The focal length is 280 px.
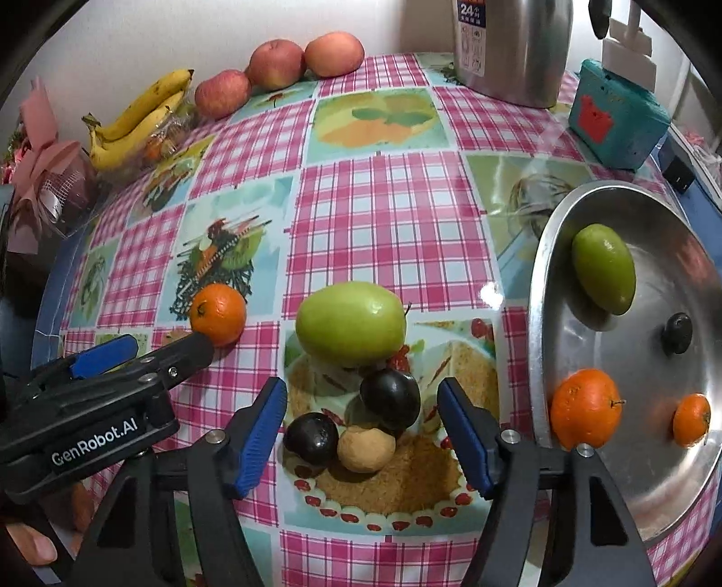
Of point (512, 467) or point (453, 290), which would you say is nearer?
point (512, 467)

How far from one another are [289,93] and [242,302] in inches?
11.28

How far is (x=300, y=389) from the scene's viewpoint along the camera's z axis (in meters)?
0.142

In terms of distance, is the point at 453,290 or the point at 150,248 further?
the point at 150,248

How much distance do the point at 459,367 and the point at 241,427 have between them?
103 mm

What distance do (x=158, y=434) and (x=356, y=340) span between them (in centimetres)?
9.0

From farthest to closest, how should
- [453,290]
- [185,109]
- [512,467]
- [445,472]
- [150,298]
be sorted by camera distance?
[185,109]
[150,298]
[453,290]
[445,472]
[512,467]

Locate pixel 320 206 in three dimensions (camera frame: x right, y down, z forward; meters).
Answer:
(-0.027, -0.071, 0.178)

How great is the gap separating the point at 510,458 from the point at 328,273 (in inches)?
5.23

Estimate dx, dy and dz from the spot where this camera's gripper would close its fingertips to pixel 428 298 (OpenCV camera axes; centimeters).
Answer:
(3.5, -4.3, 1.5)

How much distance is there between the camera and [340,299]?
115mm

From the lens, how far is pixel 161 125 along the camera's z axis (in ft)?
0.752

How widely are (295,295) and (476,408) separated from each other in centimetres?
11.6

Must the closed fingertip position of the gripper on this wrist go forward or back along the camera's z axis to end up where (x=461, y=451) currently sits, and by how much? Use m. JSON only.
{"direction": "back", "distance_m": 0.049}

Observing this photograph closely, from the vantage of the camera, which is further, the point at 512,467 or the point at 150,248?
the point at 150,248

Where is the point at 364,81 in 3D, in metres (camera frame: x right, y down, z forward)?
(0.005, -0.257, 0.233)

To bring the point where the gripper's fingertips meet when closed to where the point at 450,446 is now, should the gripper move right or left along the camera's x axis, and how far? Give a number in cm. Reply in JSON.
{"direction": "right", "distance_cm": 4.3}

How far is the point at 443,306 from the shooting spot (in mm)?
141

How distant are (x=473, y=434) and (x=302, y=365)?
0.323ft

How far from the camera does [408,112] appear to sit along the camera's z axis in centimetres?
19.8

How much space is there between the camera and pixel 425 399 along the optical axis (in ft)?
0.422

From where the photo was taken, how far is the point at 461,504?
10.7 centimetres

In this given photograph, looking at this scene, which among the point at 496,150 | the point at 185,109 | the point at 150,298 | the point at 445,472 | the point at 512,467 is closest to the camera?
the point at 512,467

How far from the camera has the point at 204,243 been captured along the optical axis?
193mm

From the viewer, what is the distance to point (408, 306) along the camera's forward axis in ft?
0.476

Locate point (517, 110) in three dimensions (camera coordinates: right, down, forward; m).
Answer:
(0.153, -0.194, 0.184)

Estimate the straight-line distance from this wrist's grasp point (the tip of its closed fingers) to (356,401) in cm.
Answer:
1.1
